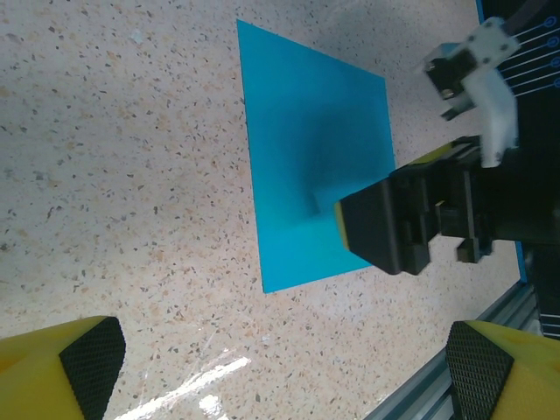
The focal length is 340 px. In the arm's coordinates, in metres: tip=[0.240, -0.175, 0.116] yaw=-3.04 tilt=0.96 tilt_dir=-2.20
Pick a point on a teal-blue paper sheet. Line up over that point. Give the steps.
Teal-blue paper sheet: at (318, 109)
Going straight down, the gripper lands at: (139, 305)
Gap right in the picture ≈ 0.134 m
Gap up in the picture ≈ 0.150 m
Picture right, in the arm's axes = (cos(yaw), sin(yaw)) = (cos(-3.04), sin(-3.04)) = (-0.995, -0.101)
Picture up, in the arm's axes = (-sin(yaw), cos(yaw)) = (0.101, -0.995)
Move = gap right * picture right + gap up * picture up = 0.134 * (-0.995, -0.101) + 0.150 * (0.101, -0.995) = (-0.118, -0.163) m
Goal = tip + move = (0.240, -0.175) + (-0.118, -0.163) = (0.122, -0.338) m
Distance to move = sqrt((-0.118)^2 + (-0.163)^2) = 0.201 m
Lined up before moving (within 0.02 m)? 0.201 >= 0.02, so no
